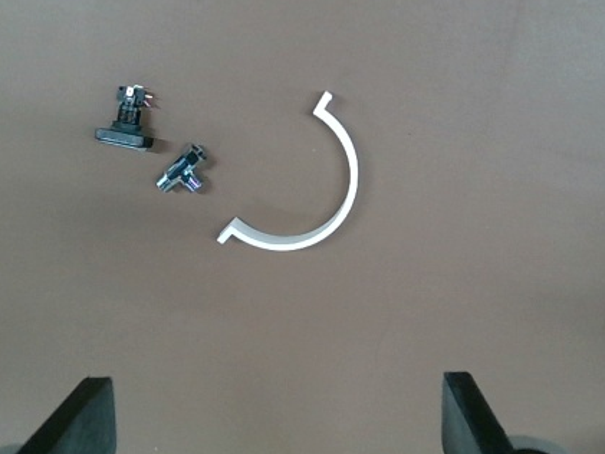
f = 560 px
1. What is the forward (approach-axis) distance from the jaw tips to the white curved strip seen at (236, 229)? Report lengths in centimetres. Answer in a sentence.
Looking down the gripper's axis, the fingertips are behind the white curved strip seen at (236, 229) by 42.8 cm.
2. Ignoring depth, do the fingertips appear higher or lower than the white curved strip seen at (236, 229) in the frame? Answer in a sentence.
In the frame, the fingertips appear lower than the white curved strip seen at (236, 229).
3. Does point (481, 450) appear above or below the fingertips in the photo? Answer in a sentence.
Point (481, 450) appears below the fingertips in the photo.
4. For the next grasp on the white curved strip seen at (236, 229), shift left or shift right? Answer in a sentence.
Aligning the TCP with the white curved strip seen at (236, 229) requires a shift to the left.
